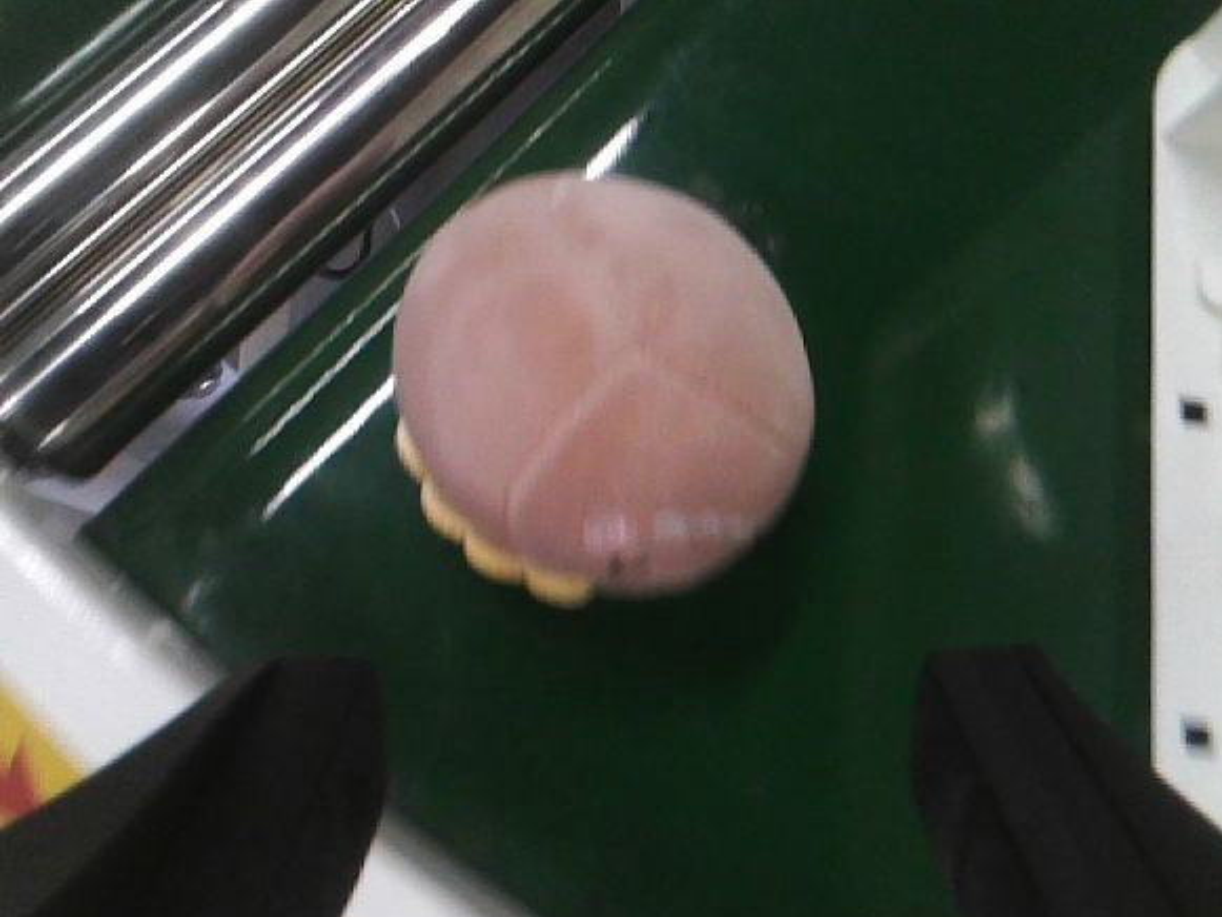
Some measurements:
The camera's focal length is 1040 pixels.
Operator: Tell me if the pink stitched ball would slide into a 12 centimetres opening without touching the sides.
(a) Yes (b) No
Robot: a
